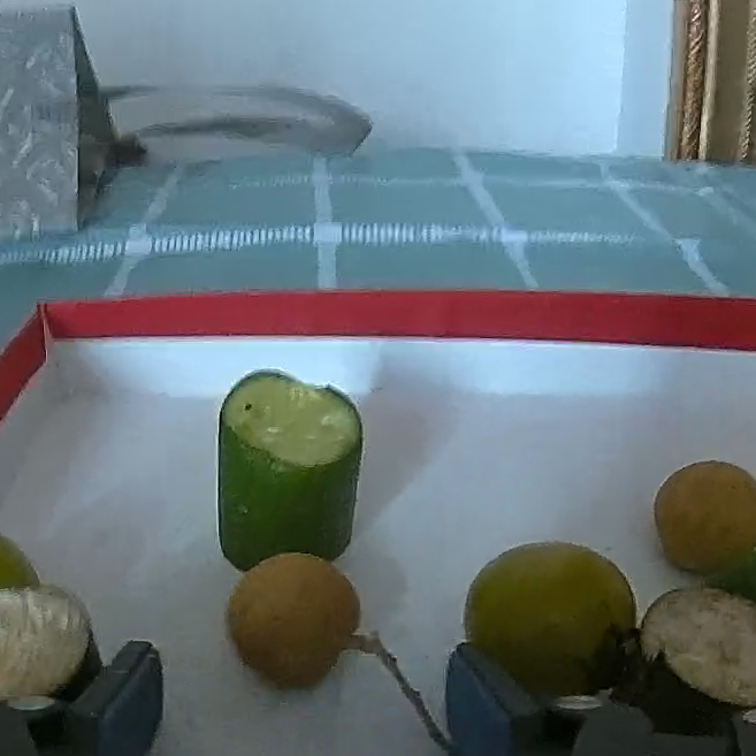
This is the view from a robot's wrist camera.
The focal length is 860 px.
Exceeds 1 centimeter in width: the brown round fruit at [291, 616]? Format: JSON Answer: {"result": true}
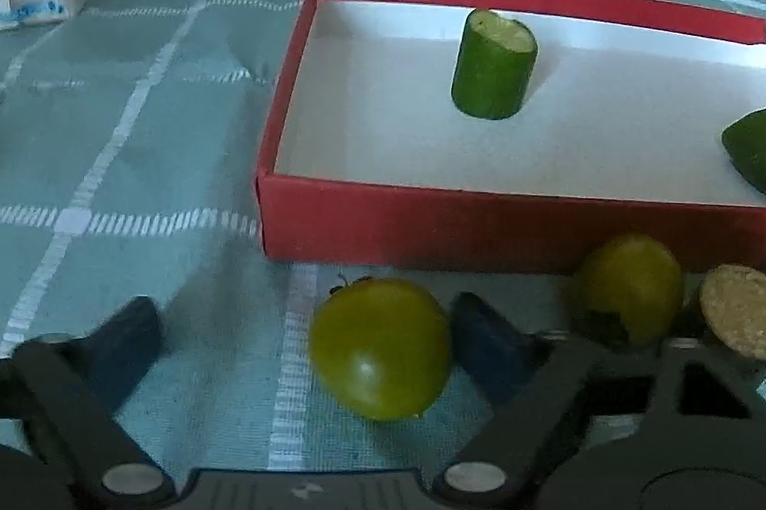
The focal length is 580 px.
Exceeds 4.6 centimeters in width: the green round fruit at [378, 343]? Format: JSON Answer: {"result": false}
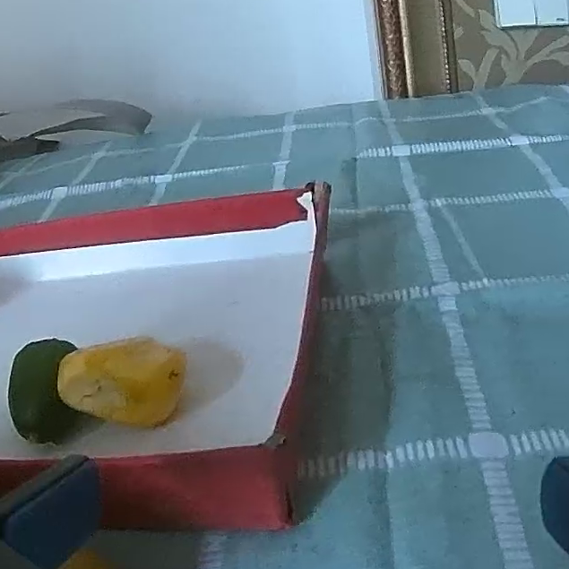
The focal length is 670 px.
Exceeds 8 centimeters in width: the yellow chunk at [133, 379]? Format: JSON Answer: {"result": false}
